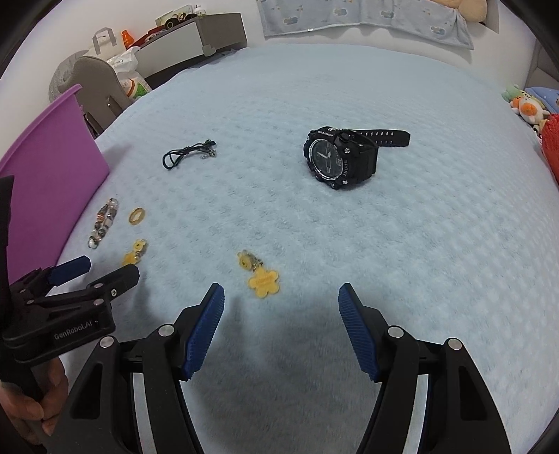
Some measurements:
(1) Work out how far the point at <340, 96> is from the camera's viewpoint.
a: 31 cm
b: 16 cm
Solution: a
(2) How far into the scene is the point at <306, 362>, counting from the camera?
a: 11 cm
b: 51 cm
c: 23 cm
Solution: a
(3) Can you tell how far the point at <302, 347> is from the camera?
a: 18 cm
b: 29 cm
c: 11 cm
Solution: c
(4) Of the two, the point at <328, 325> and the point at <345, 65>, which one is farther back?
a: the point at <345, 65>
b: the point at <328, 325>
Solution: a
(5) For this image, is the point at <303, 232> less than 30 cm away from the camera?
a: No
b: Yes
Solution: b
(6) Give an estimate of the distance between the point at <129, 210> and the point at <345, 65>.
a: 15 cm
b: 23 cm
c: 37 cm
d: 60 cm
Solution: d
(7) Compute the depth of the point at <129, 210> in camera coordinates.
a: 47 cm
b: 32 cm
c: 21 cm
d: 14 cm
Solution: c
